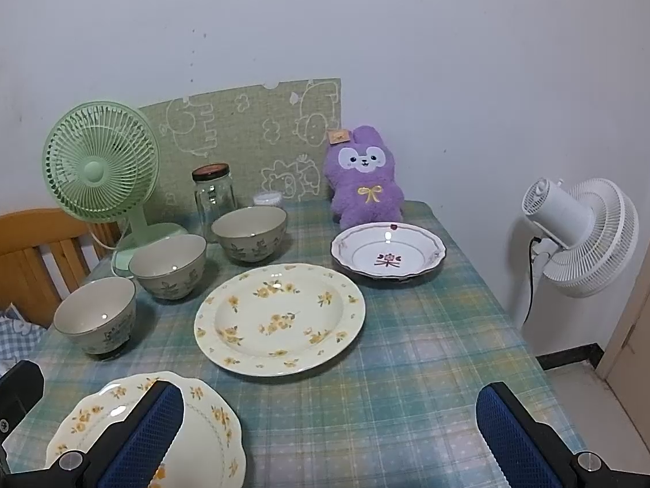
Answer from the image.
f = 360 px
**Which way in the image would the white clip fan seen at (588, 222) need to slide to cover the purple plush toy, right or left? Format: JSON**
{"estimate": "left"}

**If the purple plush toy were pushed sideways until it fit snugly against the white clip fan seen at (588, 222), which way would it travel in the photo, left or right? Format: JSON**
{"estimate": "right"}

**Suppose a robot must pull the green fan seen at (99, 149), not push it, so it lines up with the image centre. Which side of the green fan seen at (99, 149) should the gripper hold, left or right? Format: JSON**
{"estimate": "right"}

